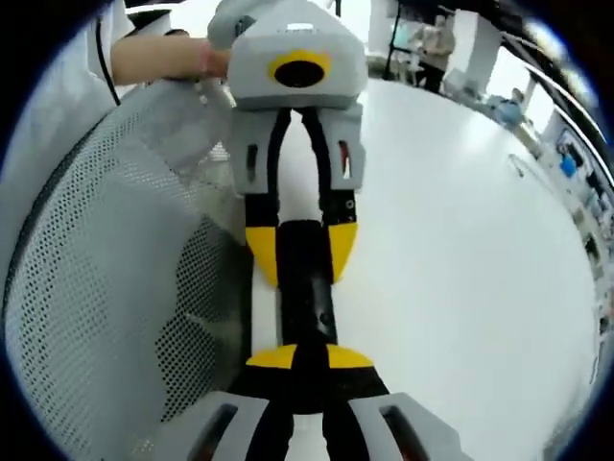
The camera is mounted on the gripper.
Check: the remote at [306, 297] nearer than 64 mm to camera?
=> no
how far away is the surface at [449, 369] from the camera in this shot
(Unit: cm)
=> approx. 12 cm
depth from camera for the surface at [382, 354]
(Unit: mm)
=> approx. 130 mm
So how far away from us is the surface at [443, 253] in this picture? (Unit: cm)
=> approx. 17 cm
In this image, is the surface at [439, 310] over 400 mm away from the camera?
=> no
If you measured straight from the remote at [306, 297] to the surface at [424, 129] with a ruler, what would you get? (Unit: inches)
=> approx. 16 in
